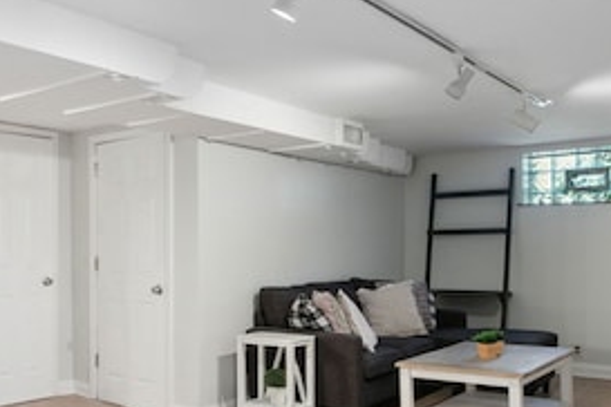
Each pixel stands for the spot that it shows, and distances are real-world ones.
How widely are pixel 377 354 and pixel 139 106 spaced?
2.42 metres

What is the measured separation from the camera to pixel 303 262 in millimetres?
5961

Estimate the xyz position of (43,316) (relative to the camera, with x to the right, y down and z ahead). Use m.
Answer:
(-2.05, 0.89, 5.05)

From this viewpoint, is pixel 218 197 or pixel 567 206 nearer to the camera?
pixel 218 197

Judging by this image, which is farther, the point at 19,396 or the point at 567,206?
the point at 567,206

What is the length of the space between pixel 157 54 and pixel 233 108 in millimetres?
1059

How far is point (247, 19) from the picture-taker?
3.16 m

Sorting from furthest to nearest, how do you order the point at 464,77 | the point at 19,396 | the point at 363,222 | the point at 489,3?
the point at 363,222 → the point at 19,396 → the point at 464,77 → the point at 489,3

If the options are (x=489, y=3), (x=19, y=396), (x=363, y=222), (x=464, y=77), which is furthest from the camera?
(x=363, y=222)

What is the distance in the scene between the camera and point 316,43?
358 centimetres

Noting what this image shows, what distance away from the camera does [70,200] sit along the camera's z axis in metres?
5.33

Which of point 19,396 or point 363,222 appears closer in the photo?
point 19,396

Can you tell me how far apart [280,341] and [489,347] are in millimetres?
1367

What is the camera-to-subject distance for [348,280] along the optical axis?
6.46m

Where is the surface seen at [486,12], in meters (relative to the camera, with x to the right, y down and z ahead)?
(0.76, -0.83, 3.28)

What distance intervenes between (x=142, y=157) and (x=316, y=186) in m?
1.84

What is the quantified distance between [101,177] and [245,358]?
5.87ft

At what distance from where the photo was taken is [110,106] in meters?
3.83

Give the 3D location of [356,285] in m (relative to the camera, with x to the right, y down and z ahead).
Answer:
(0.43, 0.76, 6.39)

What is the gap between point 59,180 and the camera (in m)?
5.27

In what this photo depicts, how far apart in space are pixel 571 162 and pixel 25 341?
539 centimetres

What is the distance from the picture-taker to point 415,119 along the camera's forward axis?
5824 mm

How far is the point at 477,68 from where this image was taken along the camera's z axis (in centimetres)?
422
